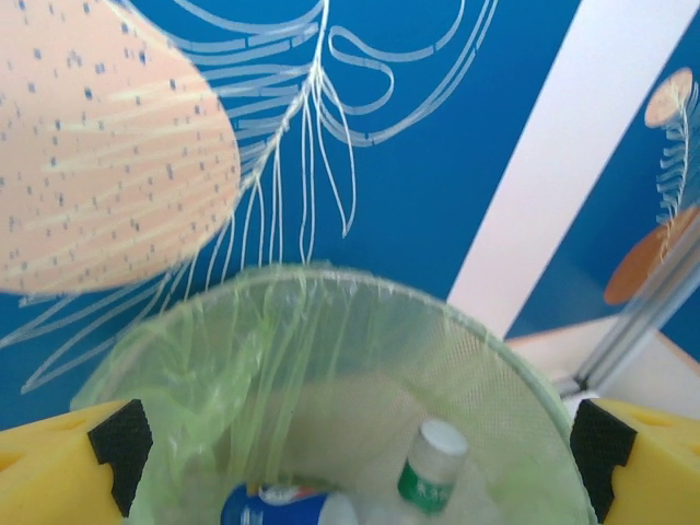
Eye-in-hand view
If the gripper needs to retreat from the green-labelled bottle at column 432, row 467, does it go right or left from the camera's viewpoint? left
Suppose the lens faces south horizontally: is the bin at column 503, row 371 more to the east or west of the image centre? west
